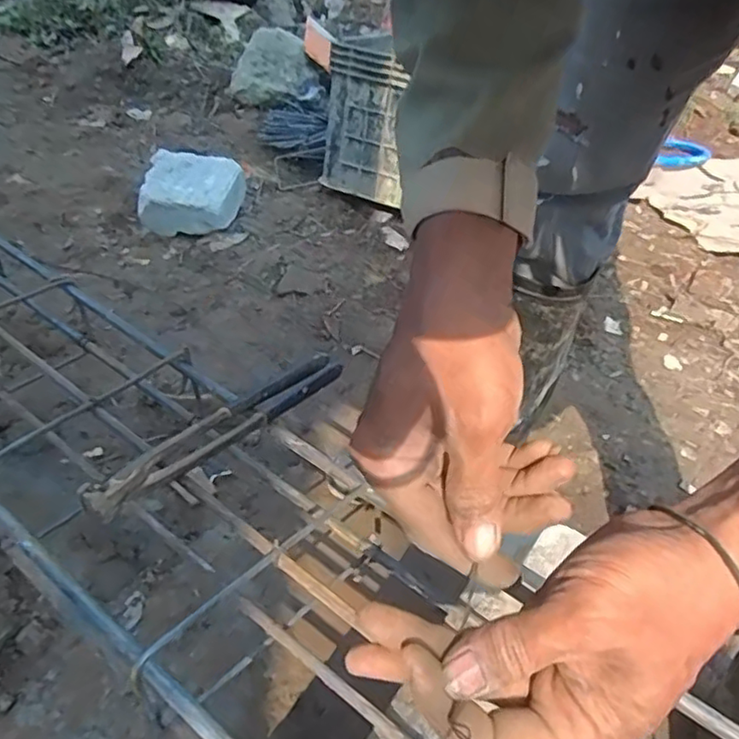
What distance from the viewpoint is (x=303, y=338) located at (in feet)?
3.519

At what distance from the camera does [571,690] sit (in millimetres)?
244

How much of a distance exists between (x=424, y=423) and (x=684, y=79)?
0.382 m

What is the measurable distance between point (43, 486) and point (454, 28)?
2.412 ft

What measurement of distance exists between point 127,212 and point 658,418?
1.150 m

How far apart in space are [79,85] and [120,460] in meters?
1.595

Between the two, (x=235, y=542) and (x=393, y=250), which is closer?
(x=235, y=542)

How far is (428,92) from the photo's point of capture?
12.22 inches

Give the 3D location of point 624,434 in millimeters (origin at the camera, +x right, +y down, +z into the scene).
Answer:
(386, 98, 940)

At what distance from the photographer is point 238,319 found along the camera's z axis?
3.530 ft

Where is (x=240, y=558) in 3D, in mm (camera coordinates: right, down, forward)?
(-146, 214, 702)

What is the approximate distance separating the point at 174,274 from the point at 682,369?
943mm

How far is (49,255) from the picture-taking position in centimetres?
122.3

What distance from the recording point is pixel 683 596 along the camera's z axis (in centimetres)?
23.9

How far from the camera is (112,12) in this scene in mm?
2188

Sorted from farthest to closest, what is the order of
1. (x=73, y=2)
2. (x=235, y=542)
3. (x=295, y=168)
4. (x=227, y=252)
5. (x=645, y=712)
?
1. (x=73, y=2)
2. (x=295, y=168)
3. (x=227, y=252)
4. (x=235, y=542)
5. (x=645, y=712)

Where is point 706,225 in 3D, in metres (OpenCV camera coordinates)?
(0.841, -0.358, 1.543)

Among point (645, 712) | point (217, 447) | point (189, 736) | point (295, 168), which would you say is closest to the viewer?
point (645, 712)

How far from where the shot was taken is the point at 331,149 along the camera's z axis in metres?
1.395

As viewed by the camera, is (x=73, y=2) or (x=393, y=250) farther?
(x=73, y=2)

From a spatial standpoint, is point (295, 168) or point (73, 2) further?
point (73, 2)

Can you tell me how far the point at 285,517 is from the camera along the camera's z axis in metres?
0.757

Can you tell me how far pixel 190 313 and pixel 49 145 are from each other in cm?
85.6
